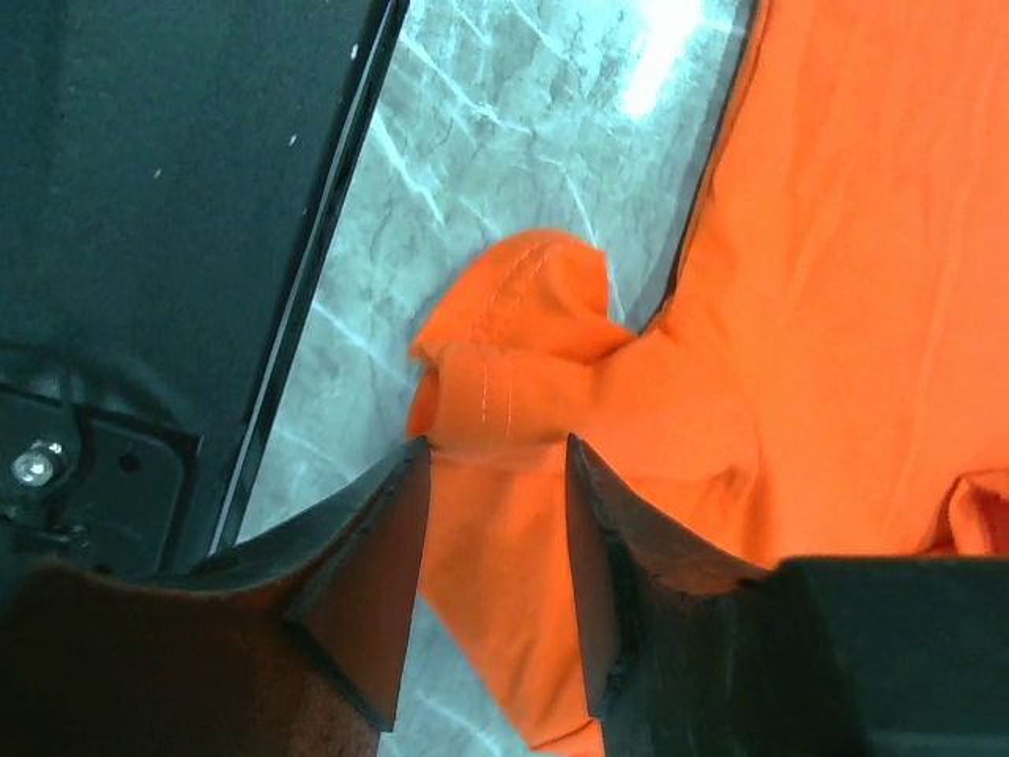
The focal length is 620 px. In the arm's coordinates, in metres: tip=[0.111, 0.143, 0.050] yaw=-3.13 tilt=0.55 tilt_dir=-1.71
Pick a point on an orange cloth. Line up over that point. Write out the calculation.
Orange cloth: pixel (811, 402)
Where the gripper would land: (493, 445)
Error right in the picture ~ 0.103 m
Error up in the picture ~ -0.007 m, after correcting for the viewing angle (in raw pixels, the point is above the landing spot)
Picture right, in the arm's axes = (cos(yaw), sin(yaw)) = (cos(-3.13), sin(-3.13)) = (-1.000, -0.012)
Picture up, in the arm's axes = (-sin(yaw), cos(yaw)) = (0.012, -1.000)
Move = error right * picture right + error up * picture up = 0.103 * (-1.000, -0.012) + (-0.007) * (0.012, -1.000) = (-0.103, 0.006) m
New position = tip + move = (0.111, 0.143) + (-0.103, 0.006) = (0.008, 0.149) m
Length of the move = sqrt((-0.103)**2 + 0.006**2) = 0.103 m
Lined up before moving (within 0.02 m)? 0.103 >= 0.02, so no
